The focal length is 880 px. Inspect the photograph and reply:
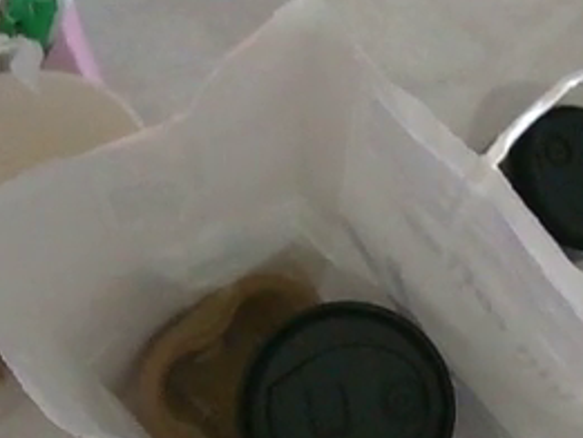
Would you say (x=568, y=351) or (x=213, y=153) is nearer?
(x=568, y=351)

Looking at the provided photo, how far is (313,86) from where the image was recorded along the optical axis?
270 millimetres

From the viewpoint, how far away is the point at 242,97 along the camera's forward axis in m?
0.253

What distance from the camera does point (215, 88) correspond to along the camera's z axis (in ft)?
0.784

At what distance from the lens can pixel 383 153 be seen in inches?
10.63

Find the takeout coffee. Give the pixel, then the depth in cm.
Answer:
(347,407), 34.1 cm

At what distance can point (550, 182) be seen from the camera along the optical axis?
472 millimetres

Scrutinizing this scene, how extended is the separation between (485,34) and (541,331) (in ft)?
1.195

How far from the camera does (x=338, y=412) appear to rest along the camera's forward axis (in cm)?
34.2

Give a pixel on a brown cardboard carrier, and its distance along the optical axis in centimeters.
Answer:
(199, 365), 44.6 centimeters

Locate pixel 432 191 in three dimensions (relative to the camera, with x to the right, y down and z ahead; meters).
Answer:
(0.042, -0.008, 0.261)

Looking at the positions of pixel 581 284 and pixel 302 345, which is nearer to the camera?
pixel 581 284

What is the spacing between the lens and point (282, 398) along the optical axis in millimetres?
343

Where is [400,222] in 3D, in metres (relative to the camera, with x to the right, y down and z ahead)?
(0.038, 0.001, 0.306)

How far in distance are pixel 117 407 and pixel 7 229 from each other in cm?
17.0

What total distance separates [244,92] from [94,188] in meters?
0.048

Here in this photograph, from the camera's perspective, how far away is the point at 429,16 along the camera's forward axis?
0.587 m

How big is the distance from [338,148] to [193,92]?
282 millimetres

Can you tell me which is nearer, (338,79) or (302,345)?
(338,79)
